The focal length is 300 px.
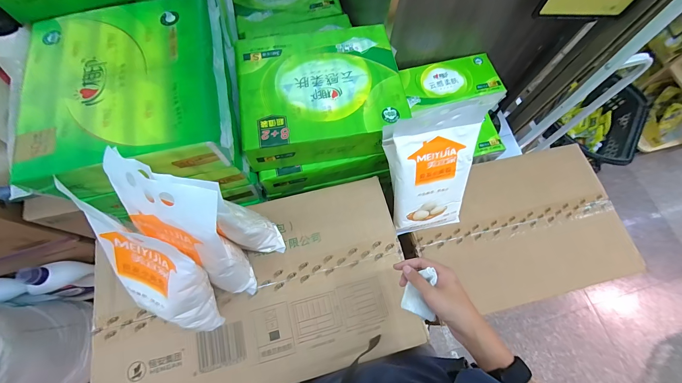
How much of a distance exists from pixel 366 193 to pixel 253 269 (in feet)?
0.903

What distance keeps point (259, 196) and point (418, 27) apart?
558 mm

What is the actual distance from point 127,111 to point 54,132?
0.108m

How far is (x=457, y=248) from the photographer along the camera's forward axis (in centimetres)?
74.0

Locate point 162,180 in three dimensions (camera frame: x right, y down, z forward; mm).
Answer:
(-212, -13, 357)

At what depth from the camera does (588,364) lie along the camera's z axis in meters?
1.252

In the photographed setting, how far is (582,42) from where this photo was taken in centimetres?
81.6

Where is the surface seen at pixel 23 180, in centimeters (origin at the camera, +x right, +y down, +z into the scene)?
(-46.3, -1.6, 43.9)

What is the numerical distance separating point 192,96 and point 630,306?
1.859 metres

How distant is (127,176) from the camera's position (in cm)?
38.1

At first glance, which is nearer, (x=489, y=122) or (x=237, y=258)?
(x=237, y=258)

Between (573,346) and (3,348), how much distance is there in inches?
76.50

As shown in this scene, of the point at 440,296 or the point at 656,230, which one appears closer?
the point at 440,296

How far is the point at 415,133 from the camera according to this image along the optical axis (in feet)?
1.858

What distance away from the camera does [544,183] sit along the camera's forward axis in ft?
2.599

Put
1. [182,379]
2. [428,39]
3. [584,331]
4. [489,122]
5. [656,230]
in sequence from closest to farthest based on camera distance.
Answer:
[182,379] < [428,39] < [489,122] < [584,331] < [656,230]

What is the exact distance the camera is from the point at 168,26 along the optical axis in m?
0.510

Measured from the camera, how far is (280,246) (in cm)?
60.4

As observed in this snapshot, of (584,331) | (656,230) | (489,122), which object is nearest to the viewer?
(489,122)

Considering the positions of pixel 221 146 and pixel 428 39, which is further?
pixel 428 39

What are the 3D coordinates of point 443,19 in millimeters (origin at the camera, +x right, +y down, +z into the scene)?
(251, -419, 732)

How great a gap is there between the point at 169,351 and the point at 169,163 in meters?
0.339

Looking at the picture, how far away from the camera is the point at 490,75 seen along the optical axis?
0.828m
